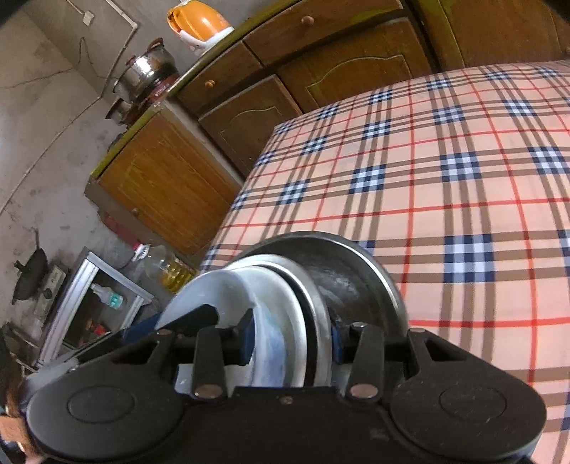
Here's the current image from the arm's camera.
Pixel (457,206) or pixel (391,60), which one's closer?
pixel (457,206)
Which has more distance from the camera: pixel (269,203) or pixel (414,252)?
pixel (269,203)
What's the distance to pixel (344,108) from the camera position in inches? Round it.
16 inches
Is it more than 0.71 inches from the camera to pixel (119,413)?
yes
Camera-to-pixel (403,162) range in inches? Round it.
10 inches
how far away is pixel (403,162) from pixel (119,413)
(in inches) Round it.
12 inches
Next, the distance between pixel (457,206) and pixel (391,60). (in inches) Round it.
19 inches
